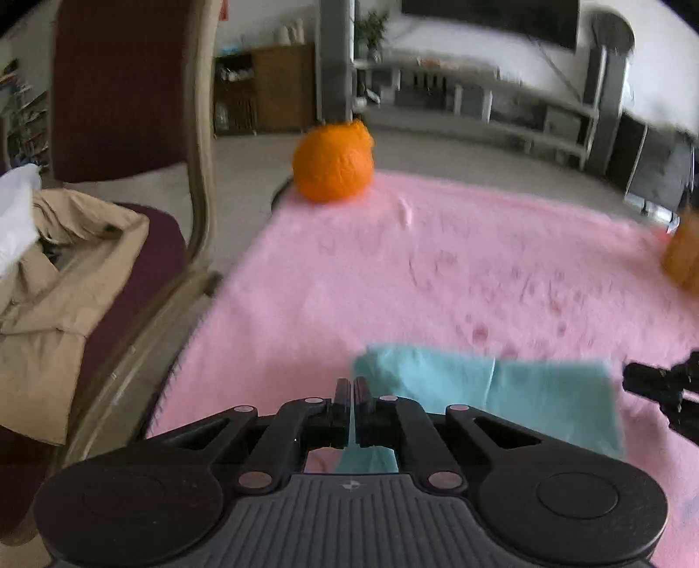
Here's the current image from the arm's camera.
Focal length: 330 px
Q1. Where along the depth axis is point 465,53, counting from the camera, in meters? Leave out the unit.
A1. 1.538

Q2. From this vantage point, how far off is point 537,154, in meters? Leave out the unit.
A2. 1.838

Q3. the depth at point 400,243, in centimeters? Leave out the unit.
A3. 32.3

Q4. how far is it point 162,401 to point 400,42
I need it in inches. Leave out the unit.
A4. 91.4

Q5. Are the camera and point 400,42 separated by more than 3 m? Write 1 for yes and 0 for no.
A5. 0

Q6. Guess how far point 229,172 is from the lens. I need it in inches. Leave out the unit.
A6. 59.2

